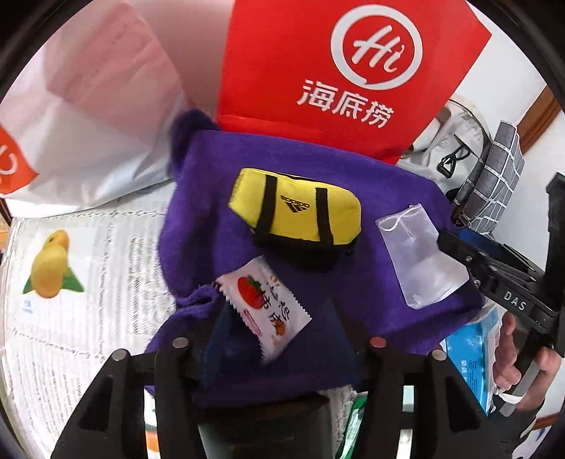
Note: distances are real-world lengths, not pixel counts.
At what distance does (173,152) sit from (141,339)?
0.15 metres

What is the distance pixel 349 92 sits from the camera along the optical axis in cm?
14.8

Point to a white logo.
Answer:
(337, 44)

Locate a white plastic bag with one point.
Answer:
(88, 106)

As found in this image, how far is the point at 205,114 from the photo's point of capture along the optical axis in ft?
0.52

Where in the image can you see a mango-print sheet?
[53,264]

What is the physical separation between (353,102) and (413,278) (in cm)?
18.1

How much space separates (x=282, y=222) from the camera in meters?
0.16

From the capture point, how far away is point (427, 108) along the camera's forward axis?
0.513 feet

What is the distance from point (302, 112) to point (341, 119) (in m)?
0.04

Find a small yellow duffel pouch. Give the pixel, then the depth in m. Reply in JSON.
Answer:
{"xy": [296, 208], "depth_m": 0.175}

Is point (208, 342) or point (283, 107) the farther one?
point (283, 107)

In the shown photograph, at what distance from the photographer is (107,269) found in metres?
0.13

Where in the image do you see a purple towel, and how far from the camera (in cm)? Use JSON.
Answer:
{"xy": [299, 169], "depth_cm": 20.4}

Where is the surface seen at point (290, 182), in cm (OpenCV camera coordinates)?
(1.0, -5.6, 18.9)

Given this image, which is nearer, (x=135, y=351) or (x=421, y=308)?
(x=135, y=351)

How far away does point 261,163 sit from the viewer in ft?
0.62

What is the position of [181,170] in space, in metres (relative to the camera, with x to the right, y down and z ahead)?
(-0.084, -0.065, 0.166)

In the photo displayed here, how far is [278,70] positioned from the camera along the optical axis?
12.8 centimetres

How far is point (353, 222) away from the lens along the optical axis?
0.18 m

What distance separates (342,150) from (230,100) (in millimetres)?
125

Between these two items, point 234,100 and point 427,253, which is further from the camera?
point 427,253

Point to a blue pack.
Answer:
(473, 356)
